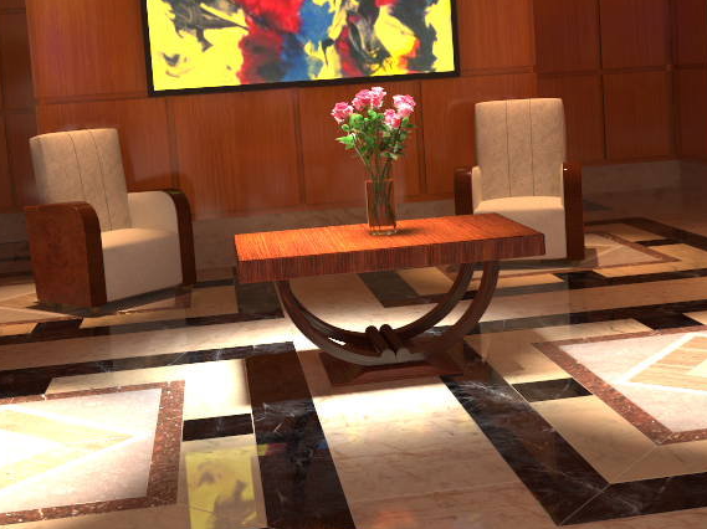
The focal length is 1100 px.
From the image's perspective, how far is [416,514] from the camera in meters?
3.01

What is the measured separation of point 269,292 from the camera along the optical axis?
6.23 m

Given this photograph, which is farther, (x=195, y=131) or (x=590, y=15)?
(x=590, y=15)

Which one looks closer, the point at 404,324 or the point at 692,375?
the point at 692,375

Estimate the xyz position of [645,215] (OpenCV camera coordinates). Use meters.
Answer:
(2.18, -0.37, 8.17)

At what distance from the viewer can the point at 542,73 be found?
946cm

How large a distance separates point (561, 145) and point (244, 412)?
3.36 meters

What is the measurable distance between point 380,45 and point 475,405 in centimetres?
361

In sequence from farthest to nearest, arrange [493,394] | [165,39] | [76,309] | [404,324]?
[165,39] > [76,309] > [404,324] > [493,394]

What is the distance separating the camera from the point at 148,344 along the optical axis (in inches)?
204

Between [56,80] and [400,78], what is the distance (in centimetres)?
216

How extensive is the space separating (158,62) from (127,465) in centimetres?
378

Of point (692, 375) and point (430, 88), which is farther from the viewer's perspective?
point (430, 88)

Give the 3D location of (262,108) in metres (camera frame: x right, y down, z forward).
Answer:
(-0.58, -1.00, 7.01)

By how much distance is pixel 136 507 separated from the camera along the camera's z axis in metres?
3.22

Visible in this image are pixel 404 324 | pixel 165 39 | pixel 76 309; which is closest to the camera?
pixel 404 324

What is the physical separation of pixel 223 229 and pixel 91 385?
2.69 m

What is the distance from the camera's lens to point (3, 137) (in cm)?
893

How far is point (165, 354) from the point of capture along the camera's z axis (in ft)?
16.3

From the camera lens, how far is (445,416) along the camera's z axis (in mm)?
3819

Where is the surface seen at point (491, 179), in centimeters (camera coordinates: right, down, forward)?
(85, -52, 674)

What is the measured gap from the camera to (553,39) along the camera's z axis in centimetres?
940

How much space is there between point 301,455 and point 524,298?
233cm
